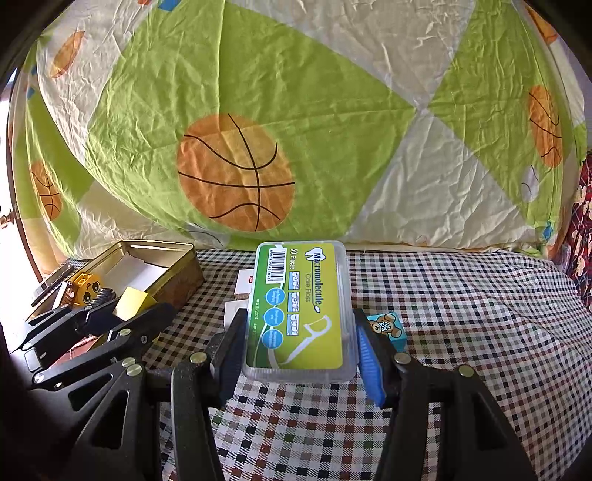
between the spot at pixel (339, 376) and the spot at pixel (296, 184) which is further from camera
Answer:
the spot at pixel (296, 184)
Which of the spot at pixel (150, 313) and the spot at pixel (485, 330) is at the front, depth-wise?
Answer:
the spot at pixel (150, 313)
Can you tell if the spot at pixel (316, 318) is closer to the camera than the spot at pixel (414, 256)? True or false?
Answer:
true
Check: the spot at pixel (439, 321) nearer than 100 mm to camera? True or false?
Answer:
false
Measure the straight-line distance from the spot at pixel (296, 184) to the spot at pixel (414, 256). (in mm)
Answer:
196 mm
